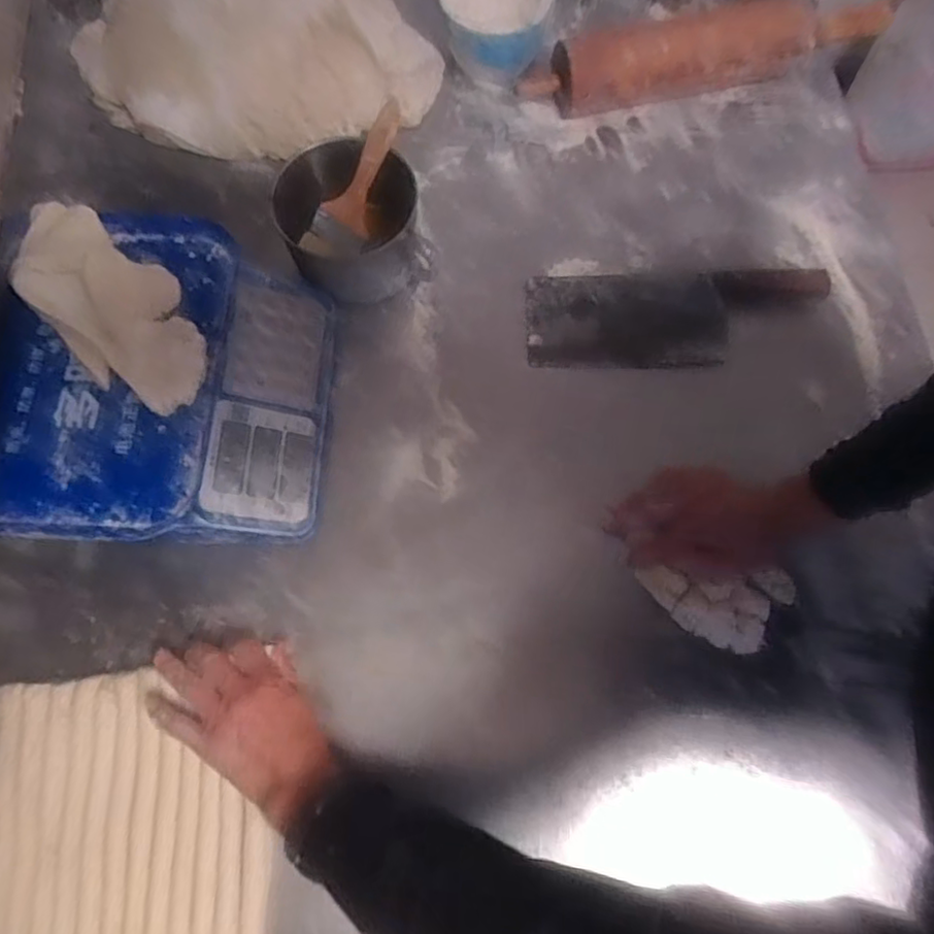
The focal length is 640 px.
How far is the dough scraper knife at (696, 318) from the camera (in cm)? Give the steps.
Opposite edges: (523, 301), (829, 293)
Actual size parallel to the image plane: about 32.6 cm
Size in the image = sqrt((829 - 523)^2 + (301 - 293)^2) = 306 px
Depth = focal length * actual size / size in the image = 640 * 32.6 / 306 = 68.2 cm
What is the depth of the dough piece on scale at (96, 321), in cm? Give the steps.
Opposite edges: (30, 213), (195, 396)
Actual size parallel to the image plane: about 21.4 cm
Size in the image = sqrt((195 - 30)^2 + (396 - 213)^2) = 246 px
Depth = focal length * actual size / size in the image = 640 * 21.4 / 246 = 55.7 cm
